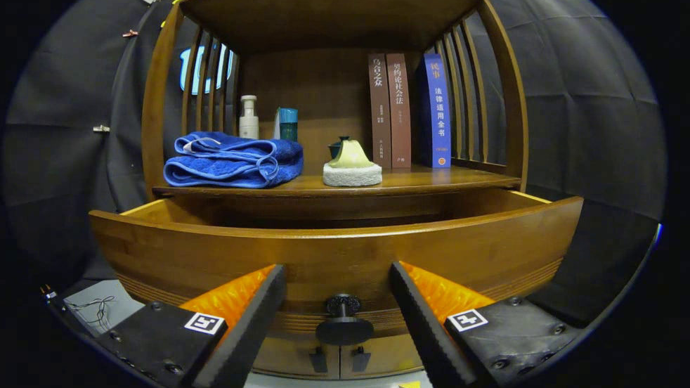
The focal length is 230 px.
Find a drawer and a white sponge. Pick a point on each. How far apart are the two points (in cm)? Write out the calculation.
Drawer: pixel (339, 251), depth ~ 13.6 cm
White sponge: pixel (352, 174), depth ~ 27.0 cm
Difference across the image ~ 5.8 cm
Depth difference = 27.0 - 13.6 = 13.4 cm
Distance = sqrt(difference across the image**2 + depth difference**2) = sqrt(5.8**2 + 13.4**2) = 14.6 cm
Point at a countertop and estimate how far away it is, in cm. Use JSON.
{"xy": [431, 181], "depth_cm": 27.4}
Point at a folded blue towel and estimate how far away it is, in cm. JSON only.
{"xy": [233, 161], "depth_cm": 26.7}
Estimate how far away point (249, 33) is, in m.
0.408
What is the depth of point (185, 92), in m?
0.323
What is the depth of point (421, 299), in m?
0.091
